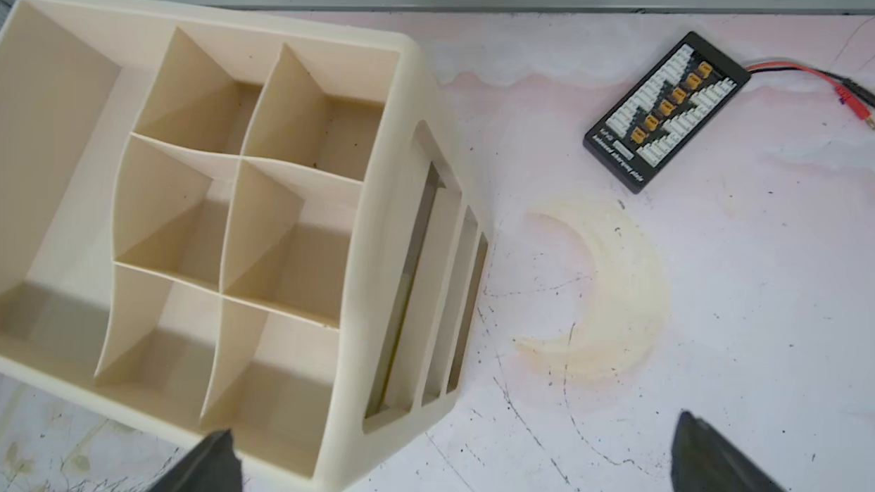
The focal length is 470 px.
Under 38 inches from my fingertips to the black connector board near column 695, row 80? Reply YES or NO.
YES

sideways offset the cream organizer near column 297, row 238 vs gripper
left by 74 millimetres

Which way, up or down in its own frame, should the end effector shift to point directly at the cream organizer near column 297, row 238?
down

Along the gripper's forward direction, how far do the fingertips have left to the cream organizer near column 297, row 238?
124 millimetres

